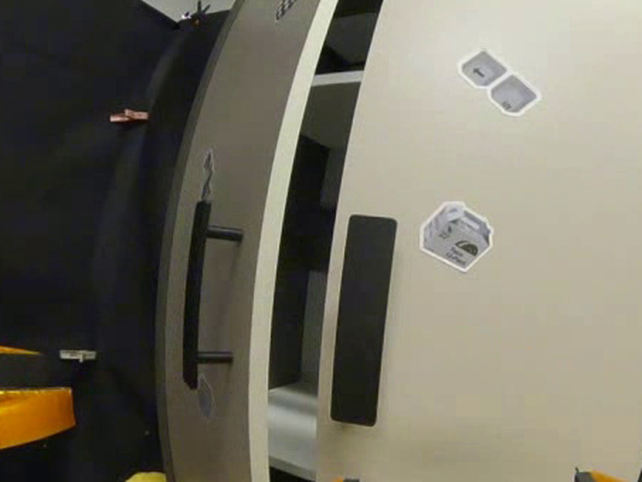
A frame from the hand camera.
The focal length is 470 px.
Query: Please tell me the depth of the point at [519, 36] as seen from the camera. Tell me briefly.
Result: Roughly 326mm from the viewpoint.
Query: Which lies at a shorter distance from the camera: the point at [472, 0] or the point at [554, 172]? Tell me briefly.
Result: That would be the point at [554, 172].
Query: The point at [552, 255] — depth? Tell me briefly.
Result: I'd say 293mm.
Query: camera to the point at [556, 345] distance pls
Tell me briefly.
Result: 284mm from the camera.
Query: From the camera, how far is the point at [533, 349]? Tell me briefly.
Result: That's 291mm.
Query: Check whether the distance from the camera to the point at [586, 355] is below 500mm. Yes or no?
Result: yes
